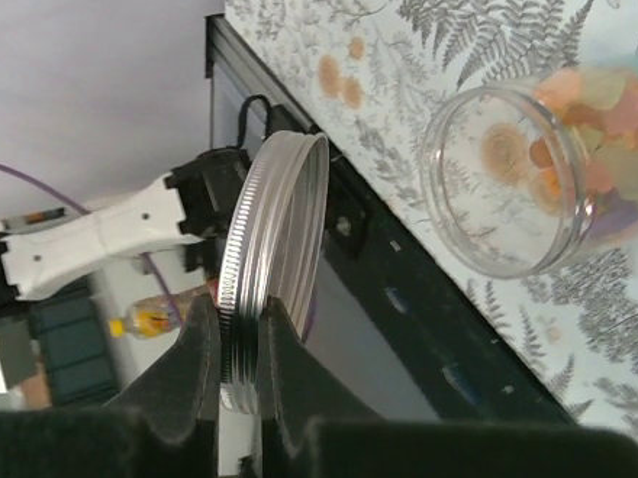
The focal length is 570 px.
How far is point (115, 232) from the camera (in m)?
0.552
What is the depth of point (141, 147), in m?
0.883
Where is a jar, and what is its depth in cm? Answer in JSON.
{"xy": [573, 162], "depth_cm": 21.2}
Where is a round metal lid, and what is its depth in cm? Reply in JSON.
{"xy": [276, 225], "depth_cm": 13.3}
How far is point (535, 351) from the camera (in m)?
0.372
